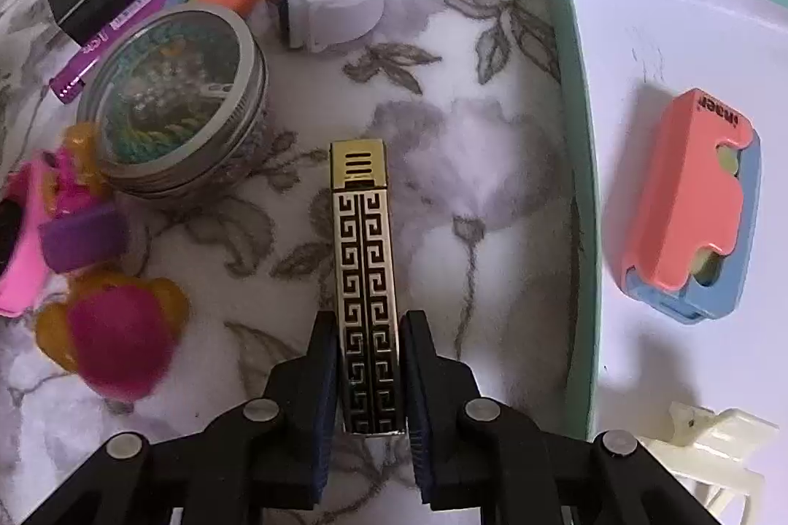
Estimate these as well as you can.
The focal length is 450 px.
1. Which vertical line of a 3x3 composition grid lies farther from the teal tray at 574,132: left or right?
left
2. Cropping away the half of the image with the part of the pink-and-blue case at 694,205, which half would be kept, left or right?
left
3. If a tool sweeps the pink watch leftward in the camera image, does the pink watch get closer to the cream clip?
no
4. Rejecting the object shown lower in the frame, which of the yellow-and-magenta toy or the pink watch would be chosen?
the pink watch
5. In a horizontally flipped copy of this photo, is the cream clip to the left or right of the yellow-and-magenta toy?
left
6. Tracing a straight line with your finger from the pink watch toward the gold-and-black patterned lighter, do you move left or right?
right
